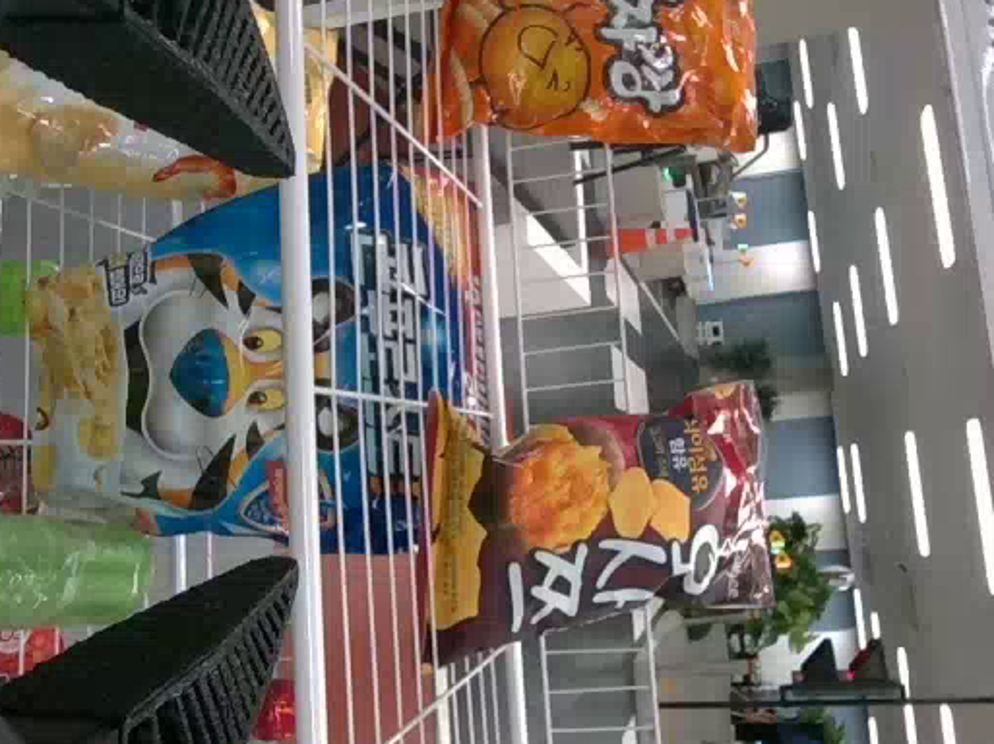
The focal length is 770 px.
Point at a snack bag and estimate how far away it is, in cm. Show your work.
Location: (611, 43)
Endpoints: (444, 33), (754, 45)
Span in the image = √((754 - 444)² + (45 - 33)²) = 310 px
True span ≈ 21.5 cm
Depth = focal length · true span / span in the image = 770 · 21.5 / 310 = 53.4 cm
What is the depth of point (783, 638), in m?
7.156
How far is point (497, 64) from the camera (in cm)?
51.0
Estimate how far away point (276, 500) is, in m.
0.484
